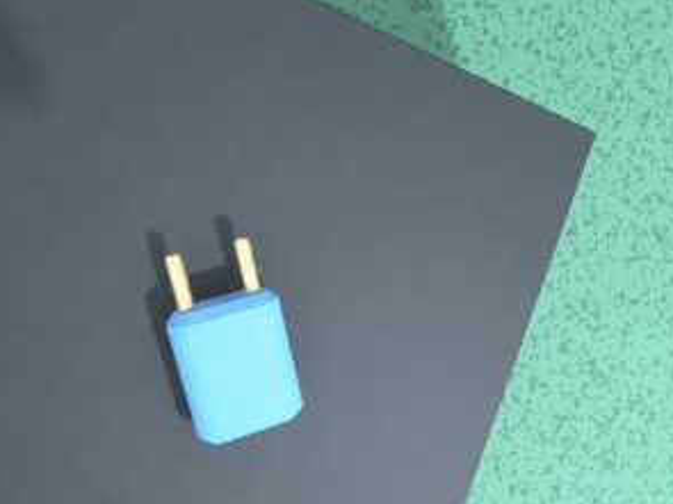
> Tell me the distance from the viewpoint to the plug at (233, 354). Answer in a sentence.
The z-distance from the camera to the plug at (233, 354) is 20.4 cm.
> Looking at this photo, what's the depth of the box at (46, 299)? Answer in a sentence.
From the viewpoint of this photo, the box at (46, 299) is 20.0 cm away.
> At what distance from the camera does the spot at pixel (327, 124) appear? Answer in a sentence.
Measured from the camera, the spot at pixel (327, 124) is 21.6 cm away.
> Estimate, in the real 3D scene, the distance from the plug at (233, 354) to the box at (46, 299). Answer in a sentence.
A string stretched from the plug at (233, 354) to the box at (46, 299) would measure 5.1 cm.
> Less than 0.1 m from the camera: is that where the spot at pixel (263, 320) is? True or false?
false
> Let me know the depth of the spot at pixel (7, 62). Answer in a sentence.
The spot at pixel (7, 62) lies at roughly 18.9 cm from the camera.
